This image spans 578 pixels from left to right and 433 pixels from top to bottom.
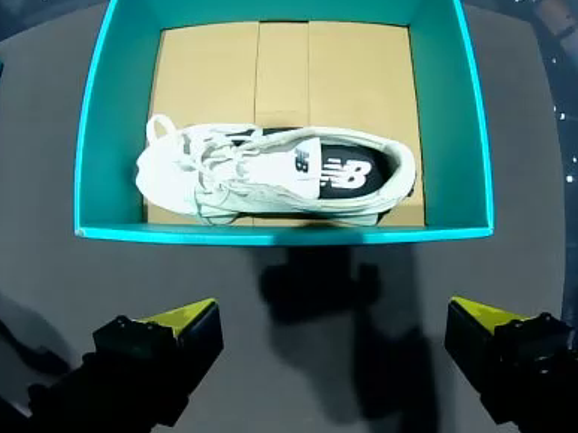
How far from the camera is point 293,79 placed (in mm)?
370

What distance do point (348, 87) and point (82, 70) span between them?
1.337ft

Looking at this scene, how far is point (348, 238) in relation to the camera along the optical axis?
0.766 ft

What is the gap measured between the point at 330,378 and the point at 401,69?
41.8 centimetres

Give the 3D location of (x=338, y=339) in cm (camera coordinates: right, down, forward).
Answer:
(5.7, 15.4, 37.1)

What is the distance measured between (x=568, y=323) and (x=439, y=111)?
1.491ft

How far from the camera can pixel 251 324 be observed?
1.221 feet

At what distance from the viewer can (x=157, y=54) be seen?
0.371 m

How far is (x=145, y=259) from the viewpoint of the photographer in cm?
37.4

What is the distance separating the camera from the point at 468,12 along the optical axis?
1.250 feet

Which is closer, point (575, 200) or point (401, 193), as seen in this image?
point (401, 193)

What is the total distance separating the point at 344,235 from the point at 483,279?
0.274m

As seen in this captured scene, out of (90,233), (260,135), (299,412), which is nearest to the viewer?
(90,233)

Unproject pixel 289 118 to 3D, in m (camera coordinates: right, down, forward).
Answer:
(-0.002, -0.118, 0.370)

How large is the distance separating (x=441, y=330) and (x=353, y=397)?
149 millimetres

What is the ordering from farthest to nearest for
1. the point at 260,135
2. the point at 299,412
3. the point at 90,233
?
the point at 299,412, the point at 260,135, the point at 90,233

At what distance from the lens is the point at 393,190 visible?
0.838 ft

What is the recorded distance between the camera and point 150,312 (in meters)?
0.374

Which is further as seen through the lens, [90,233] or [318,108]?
[318,108]

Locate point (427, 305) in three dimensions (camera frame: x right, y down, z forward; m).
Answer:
(0.176, 0.119, 0.372)

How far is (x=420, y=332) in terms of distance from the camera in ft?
1.216

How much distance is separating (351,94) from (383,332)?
0.996 feet

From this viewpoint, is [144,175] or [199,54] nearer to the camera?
[144,175]
